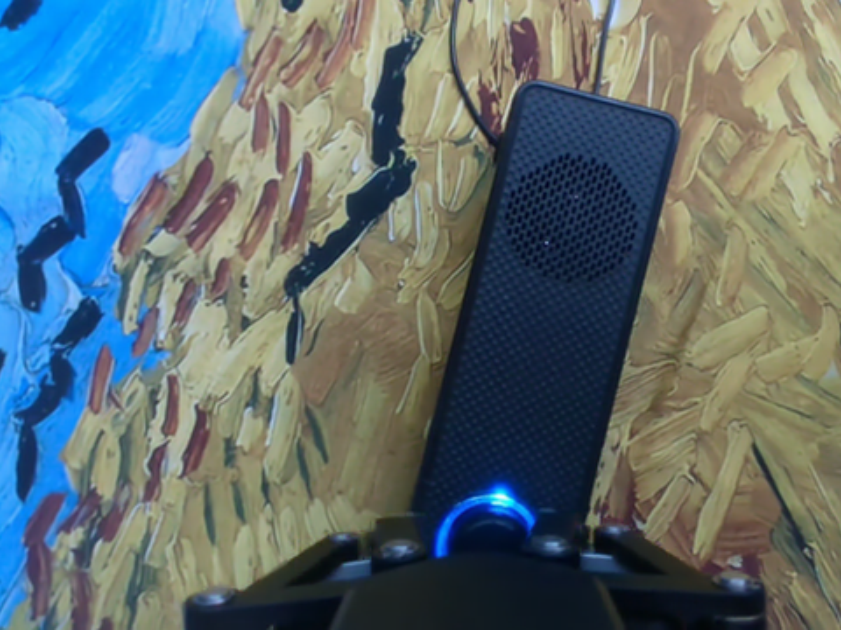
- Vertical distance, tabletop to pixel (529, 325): 2.1 inches
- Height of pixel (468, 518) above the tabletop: 2.4 inches
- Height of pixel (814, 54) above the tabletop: 0.0 inches
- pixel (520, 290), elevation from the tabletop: 2.1 inches
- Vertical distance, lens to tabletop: 12.4 inches
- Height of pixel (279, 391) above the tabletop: 0.0 inches
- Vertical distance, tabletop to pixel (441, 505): 2.0 inches
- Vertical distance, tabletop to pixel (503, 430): 2.1 inches
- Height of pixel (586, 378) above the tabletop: 2.2 inches
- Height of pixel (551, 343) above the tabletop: 2.1 inches
